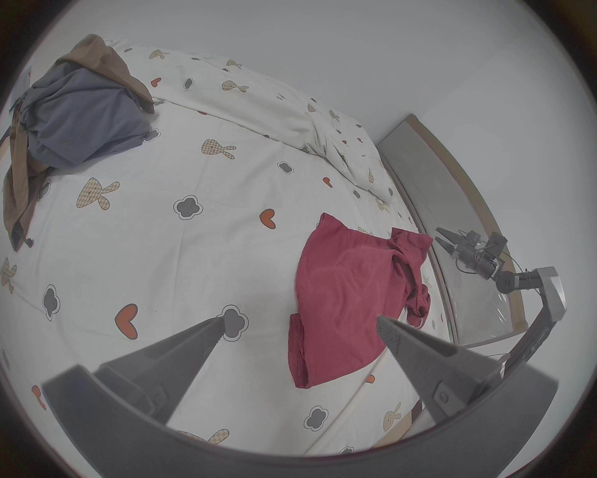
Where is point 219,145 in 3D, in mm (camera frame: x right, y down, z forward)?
(-186, -223, 327)

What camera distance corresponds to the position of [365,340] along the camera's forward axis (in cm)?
25.5

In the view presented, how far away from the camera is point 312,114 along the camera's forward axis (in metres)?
0.591

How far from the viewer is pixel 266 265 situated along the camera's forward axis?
0.862 ft

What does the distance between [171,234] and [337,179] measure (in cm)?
49.8

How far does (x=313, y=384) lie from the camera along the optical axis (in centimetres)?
19.1

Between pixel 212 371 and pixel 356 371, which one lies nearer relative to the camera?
pixel 212 371

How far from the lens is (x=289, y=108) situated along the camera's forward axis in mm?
420

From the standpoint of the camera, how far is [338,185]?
0.508m

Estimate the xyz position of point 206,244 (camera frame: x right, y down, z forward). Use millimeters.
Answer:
(-140, 8, 225)

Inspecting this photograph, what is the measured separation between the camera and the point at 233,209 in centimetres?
27.5

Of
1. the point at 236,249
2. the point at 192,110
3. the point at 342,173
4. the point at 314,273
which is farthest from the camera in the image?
the point at 342,173

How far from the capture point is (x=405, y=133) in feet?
2.925

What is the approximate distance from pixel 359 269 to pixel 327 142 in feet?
1.381

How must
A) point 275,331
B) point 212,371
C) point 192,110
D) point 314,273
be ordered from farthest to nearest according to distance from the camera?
1. point 192,110
2. point 314,273
3. point 275,331
4. point 212,371

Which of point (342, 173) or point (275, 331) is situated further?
point (342, 173)

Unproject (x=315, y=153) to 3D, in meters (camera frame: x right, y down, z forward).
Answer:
(0.058, -0.300, 0.523)

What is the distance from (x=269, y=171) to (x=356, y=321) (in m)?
0.373

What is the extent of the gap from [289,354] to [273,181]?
1.127 ft

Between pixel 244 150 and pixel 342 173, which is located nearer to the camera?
pixel 244 150

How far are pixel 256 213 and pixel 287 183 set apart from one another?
0.133 metres

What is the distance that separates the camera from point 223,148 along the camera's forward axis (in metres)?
0.327
